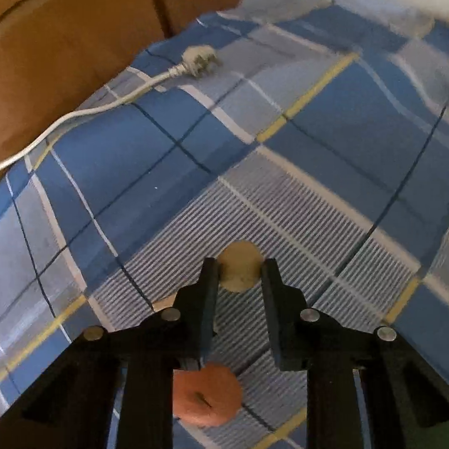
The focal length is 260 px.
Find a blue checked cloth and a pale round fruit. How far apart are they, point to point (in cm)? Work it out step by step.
Blue checked cloth: pixel (334, 134), depth: about 19.4 cm
Pale round fruit: pixel (241, 260), depth: about 11.6 cm
Offset in the image plane: about 11.1 cm
Depth offset = 19.4 - 11.6 = 7.8 cm
Distance = sqrt(offset in the image plane^2 + depth offset^2) = sqrt(11.1^2 + 7.8^2) = 13.6 cm
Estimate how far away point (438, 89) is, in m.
0.20
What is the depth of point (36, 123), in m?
0.24
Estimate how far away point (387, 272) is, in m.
0.14
